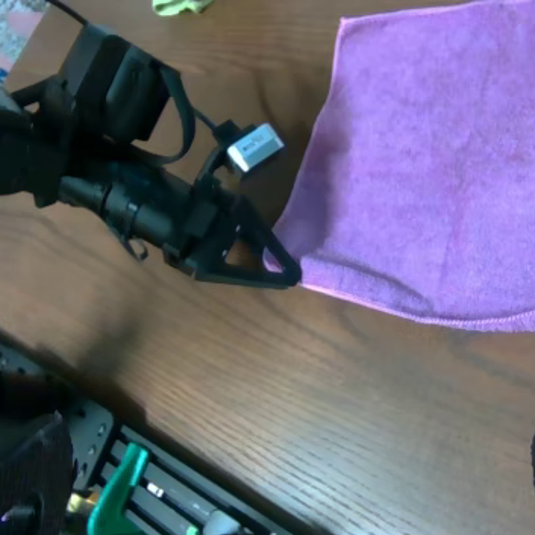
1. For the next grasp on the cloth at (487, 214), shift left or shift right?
Right, judging by the image.
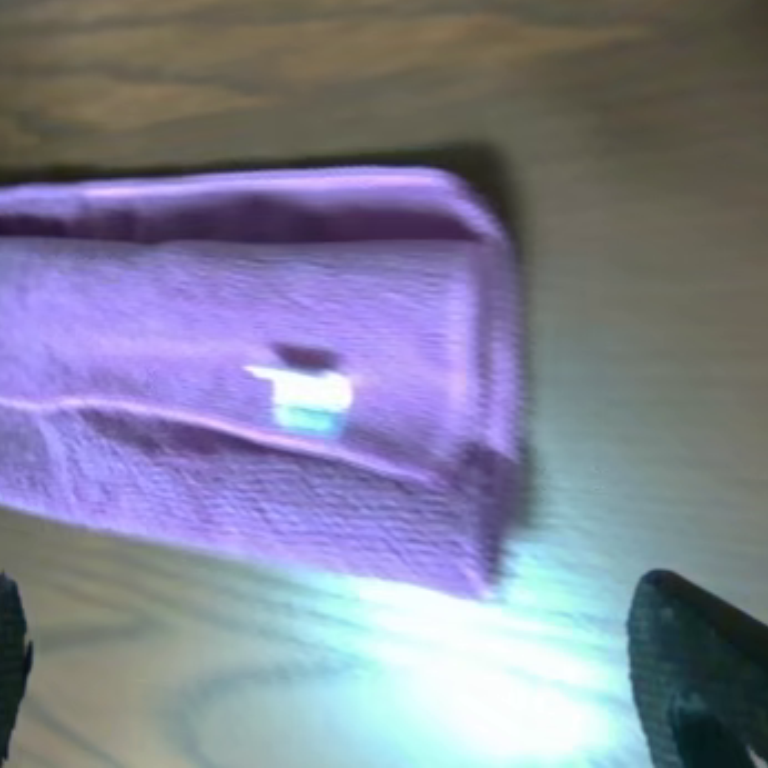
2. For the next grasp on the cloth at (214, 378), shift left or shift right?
Left, judging by the image.
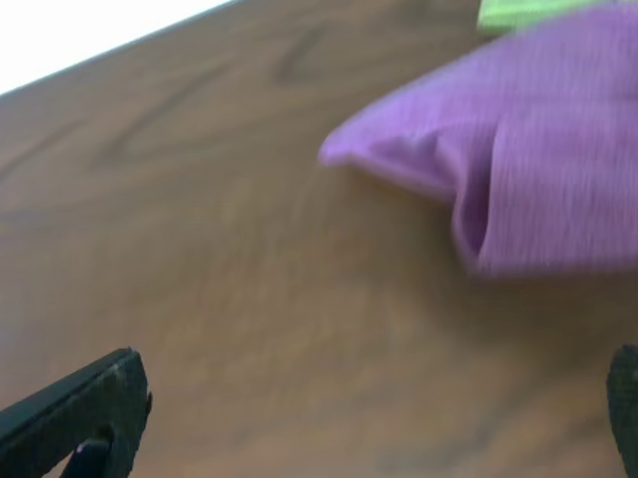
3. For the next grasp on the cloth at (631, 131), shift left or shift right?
Right, judging by the image.
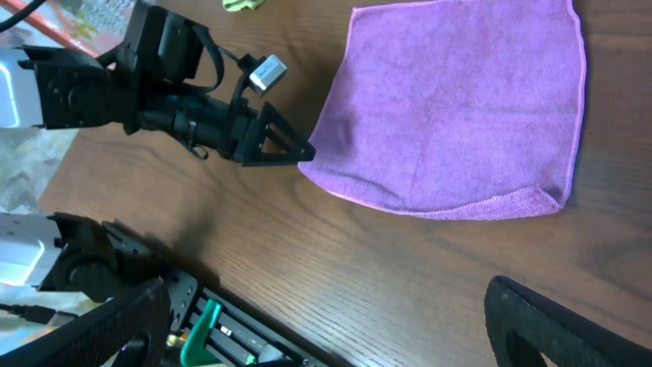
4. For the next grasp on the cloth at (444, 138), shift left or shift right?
Right, judging by the image.
